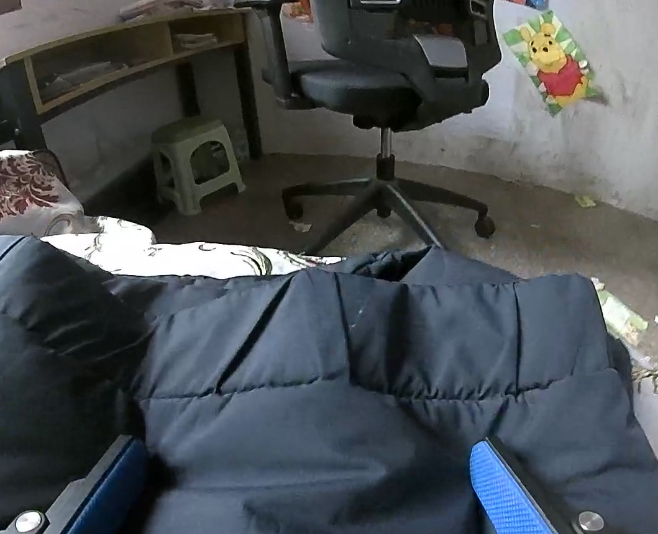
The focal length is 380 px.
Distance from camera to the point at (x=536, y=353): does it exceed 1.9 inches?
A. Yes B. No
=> A
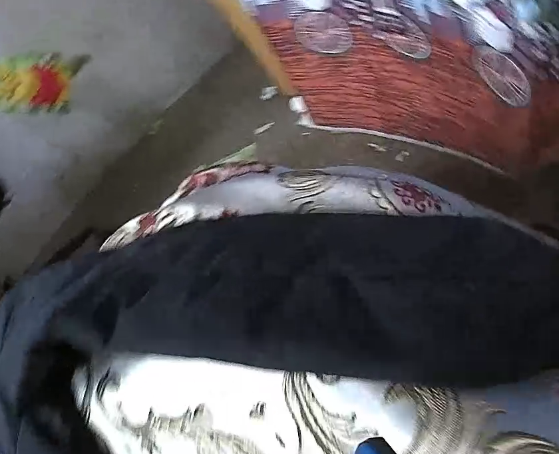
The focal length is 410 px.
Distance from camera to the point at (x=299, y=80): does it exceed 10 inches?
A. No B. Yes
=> B
